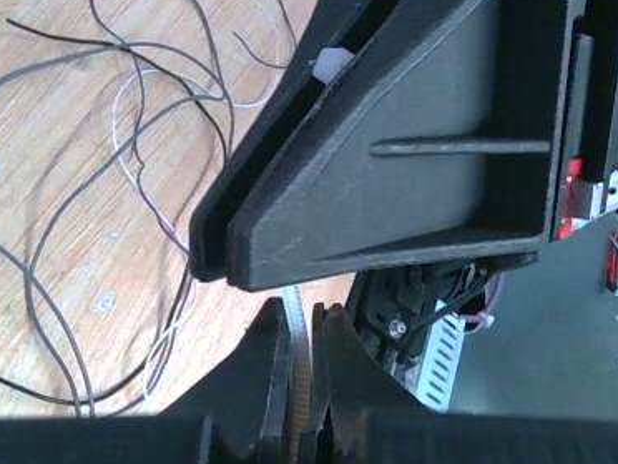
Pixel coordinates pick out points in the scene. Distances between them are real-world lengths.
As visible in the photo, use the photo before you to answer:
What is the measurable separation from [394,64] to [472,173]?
0.040m

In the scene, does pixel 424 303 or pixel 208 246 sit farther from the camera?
pixel 424 303

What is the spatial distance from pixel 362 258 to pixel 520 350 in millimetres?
581

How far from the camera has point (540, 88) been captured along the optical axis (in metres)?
0.147

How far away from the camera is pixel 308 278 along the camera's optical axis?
12.0 centimetres

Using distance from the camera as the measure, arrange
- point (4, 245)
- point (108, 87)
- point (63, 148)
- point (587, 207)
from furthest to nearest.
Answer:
point (108, 87), point (63, 148), point (4, 245), point (587, 207)

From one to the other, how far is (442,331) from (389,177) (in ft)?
1.581

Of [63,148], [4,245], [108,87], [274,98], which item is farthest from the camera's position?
[108,87]

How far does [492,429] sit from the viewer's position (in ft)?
0.111

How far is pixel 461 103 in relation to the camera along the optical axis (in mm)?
144

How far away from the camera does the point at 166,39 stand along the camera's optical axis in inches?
20.04

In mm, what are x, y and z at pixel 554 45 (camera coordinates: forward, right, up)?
(143, 54, 41)

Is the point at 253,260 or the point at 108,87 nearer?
the point at 253,260

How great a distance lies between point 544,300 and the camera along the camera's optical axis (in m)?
0.710

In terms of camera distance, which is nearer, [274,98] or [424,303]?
[274,98]

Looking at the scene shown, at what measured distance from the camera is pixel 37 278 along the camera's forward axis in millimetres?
390

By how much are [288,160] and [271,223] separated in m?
0.013

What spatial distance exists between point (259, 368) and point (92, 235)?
0.348 m

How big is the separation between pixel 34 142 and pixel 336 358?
1.213ft

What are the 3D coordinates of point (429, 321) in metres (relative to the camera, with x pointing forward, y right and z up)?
(0.564, 0.104, -0.078)

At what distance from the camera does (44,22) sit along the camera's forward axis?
44.7 centimetres

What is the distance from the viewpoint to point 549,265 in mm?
738

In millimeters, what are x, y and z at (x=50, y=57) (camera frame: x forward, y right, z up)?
(443, -176, 119)
